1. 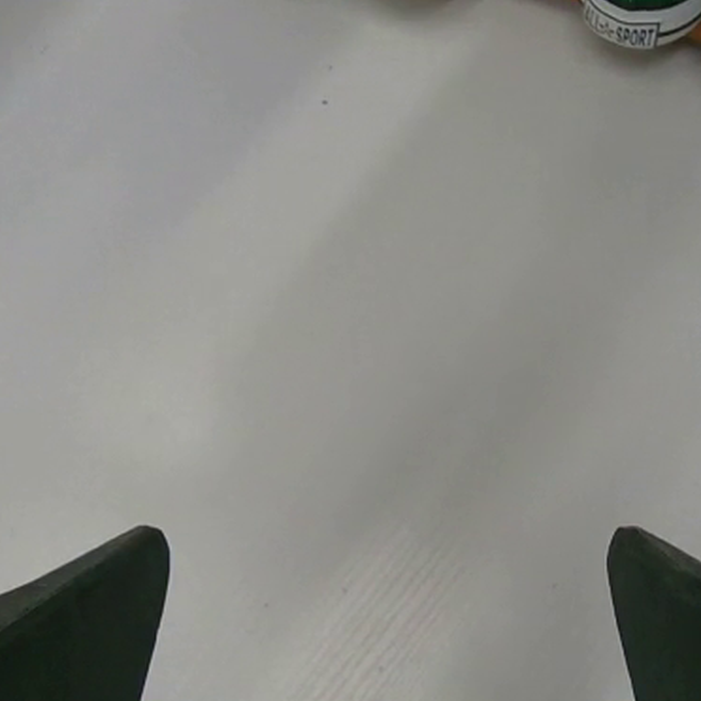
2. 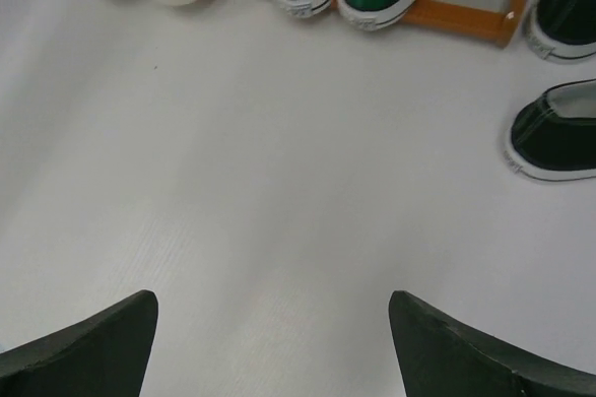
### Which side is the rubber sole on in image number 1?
Right

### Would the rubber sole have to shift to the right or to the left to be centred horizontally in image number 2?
Left

